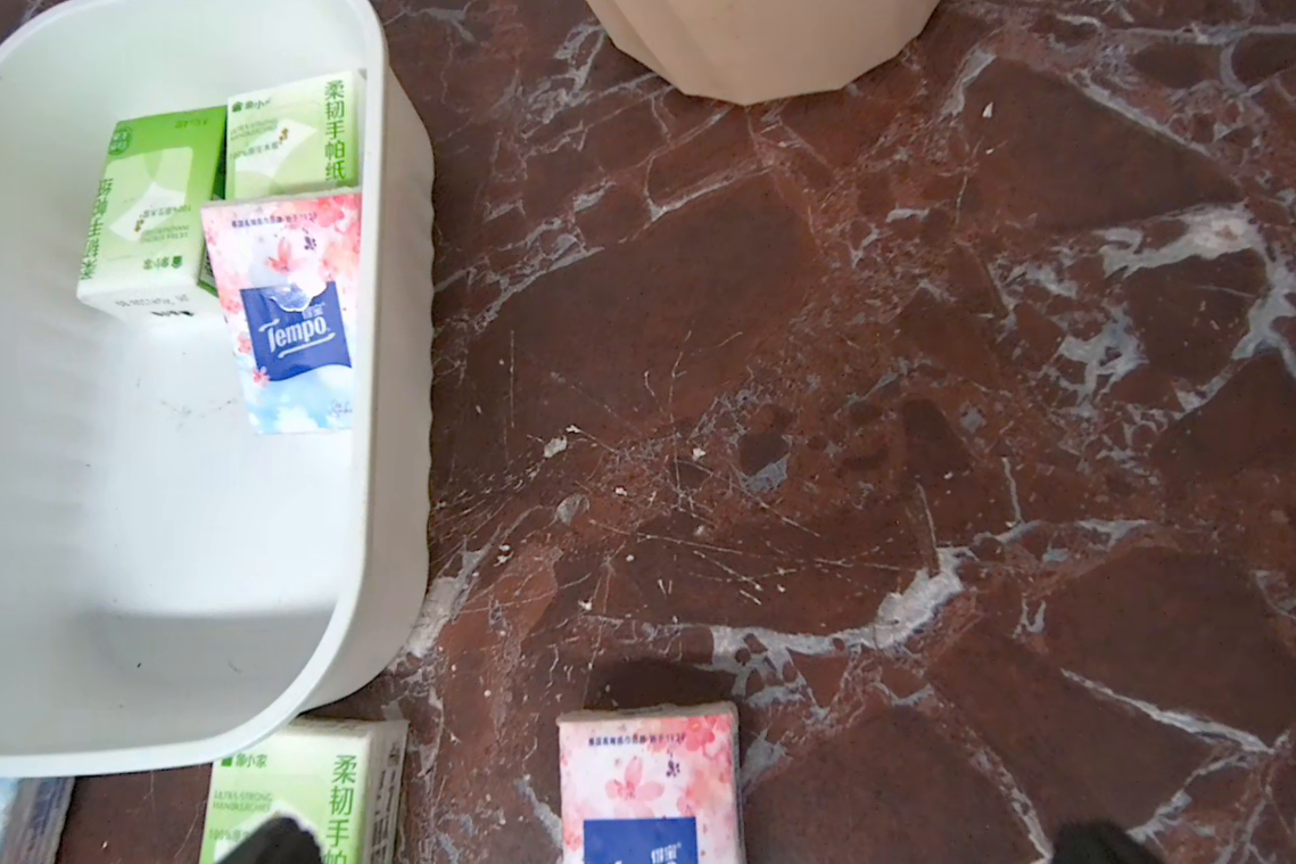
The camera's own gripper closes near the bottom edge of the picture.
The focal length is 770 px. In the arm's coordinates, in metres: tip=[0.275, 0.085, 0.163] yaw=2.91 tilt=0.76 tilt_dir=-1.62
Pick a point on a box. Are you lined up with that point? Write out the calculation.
Box: pixel (89, 493)
Spot straight below the gripper: (770, 726)
Error right in the picture ~ -0.259 m
Error up in the picture ~ 0.074 m
Picture right, in the arm's axes = (cos(yaw), sin(yaw)) = (cos(2.91), sin(2.91)) = (-0.973, 0.230)
Picture up, in the arm's axes = (-sin(yaw), cos(yaw)) = (-0.230, -0.973)
Move = error right * picture right + error up * picture up = -0.259 * (-0.973, 0.230) + 0.074 * (-0.230, -0.973) = (0.235, -0.132) m
Target = tip + move = (0.275, 0.085) + (0.235, -0.132) = (0.510, -0.047) m
Length of the move = sqrt(0.235**2 + (-0.132)**2) = 0.270 m
Lined up (within 0.02 m)? 0.270 >= 0.02, so no
